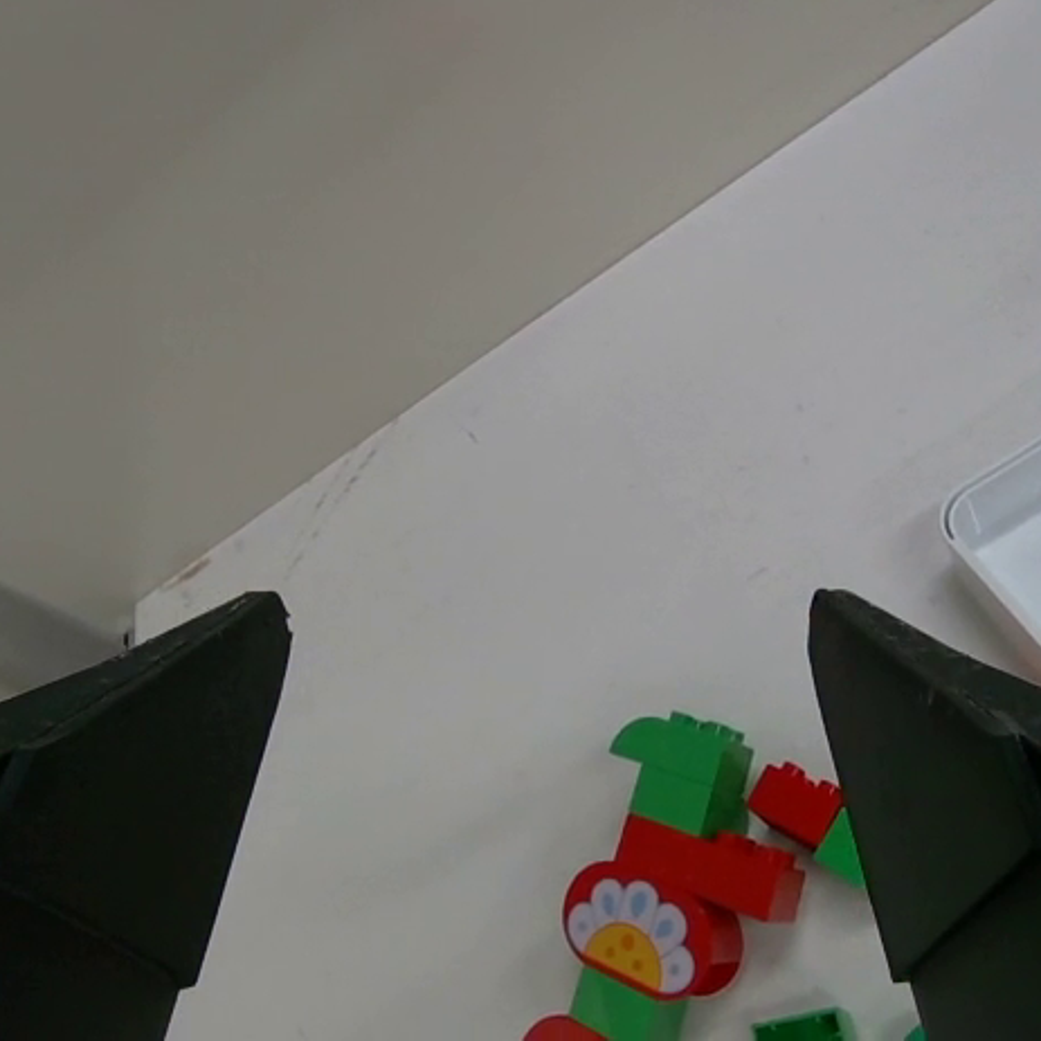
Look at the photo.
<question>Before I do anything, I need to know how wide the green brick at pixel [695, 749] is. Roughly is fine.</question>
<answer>around 2cm</answer>
